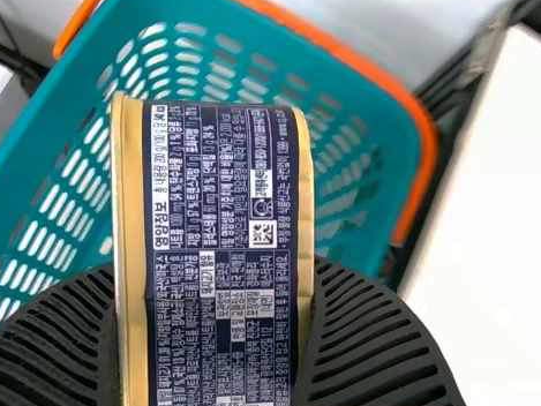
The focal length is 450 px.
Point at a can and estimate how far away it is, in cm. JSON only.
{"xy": [211, 180], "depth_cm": 10.7}
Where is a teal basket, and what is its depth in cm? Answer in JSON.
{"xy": [30, 226], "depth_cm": 35.3}
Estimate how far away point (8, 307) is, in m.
0.379
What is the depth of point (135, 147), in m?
0.104
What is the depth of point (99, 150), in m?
0.405
